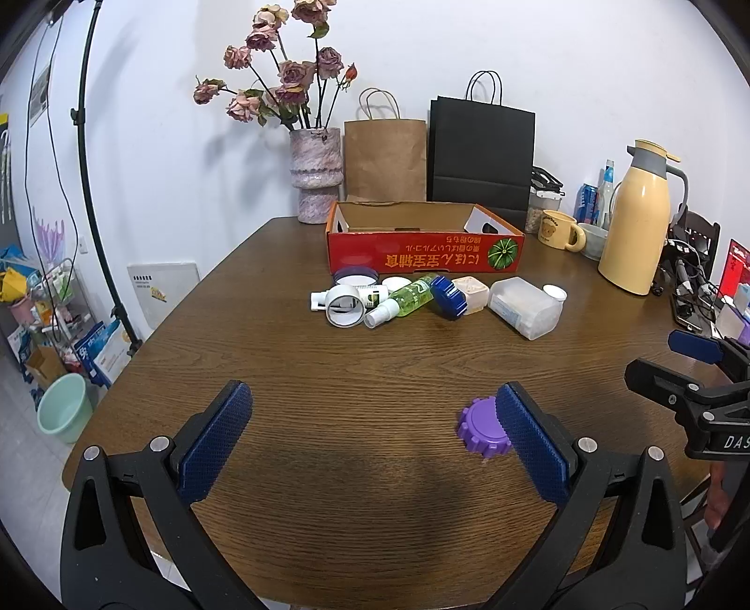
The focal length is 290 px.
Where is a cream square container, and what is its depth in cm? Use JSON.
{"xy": [470, 293], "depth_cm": 33.8}
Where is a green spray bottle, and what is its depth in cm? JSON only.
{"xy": [403, 300], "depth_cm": 33.5}
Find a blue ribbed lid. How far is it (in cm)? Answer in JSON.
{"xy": [447, 296], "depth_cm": 31.7}
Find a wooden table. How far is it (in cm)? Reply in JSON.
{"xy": [328, 375], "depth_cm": 26.6}
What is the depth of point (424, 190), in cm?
66.7
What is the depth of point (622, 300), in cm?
38.9
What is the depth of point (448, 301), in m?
0.320
